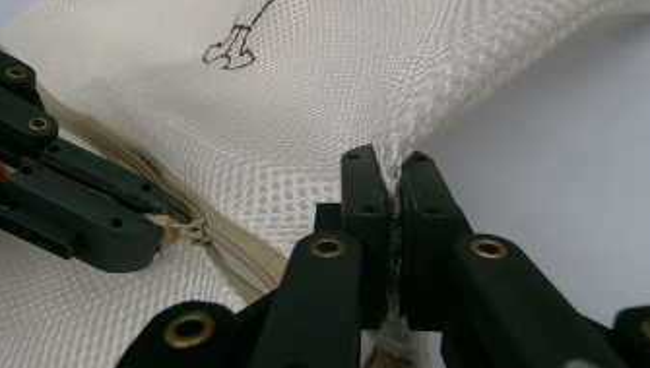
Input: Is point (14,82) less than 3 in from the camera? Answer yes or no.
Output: no
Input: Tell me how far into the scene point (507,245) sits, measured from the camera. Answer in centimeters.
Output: 7.0 cm
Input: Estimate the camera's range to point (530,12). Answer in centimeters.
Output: 12.4 cm
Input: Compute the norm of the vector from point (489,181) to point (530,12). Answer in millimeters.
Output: 67 mm
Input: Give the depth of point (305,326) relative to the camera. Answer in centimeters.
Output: 5.5 cm
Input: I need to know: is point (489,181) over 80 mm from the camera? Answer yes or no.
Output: yes
